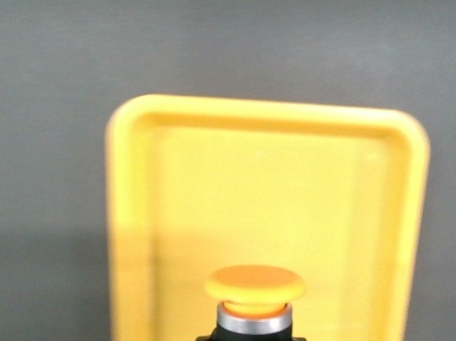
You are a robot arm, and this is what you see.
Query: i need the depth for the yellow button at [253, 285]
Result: Close to 14.3 centimetres.
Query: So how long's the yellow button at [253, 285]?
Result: I'd say 3.7 centimetres.
